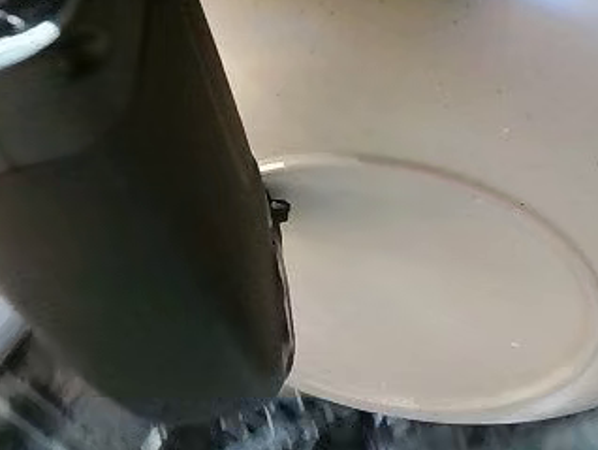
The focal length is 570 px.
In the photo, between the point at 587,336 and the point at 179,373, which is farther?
the point at 587,336

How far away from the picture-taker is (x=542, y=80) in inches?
3.77

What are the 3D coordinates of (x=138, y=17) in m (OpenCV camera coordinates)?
(-0.014, -0.019, 0.050)

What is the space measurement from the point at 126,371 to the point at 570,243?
8.5cm

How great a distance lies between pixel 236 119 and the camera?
0.231 ft

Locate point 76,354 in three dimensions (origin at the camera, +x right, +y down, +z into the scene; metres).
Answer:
(-0.028, 0.016, 0.072)

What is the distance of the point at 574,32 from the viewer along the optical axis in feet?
0.310

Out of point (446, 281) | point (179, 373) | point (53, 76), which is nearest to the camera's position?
point (53, 76)

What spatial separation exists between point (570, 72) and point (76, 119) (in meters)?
0.083

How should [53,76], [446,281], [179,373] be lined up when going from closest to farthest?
[53,76] → [179,373] → [446,281]

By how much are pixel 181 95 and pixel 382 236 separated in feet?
0.212

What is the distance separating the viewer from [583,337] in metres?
0.131

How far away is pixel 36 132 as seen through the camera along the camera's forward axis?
49 millimetres

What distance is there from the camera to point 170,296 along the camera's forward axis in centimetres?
6.8

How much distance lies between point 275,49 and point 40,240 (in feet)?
0.168

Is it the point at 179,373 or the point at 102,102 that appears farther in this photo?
the point at 179,373

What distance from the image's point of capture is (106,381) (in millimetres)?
75

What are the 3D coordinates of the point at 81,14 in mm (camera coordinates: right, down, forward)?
(-18, -17, 46)

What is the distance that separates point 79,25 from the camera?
46 mm

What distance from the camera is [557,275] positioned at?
119mm

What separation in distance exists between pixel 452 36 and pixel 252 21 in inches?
1.30

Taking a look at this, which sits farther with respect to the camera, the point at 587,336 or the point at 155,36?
the point at 587,336

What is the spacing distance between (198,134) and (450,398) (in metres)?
0.130
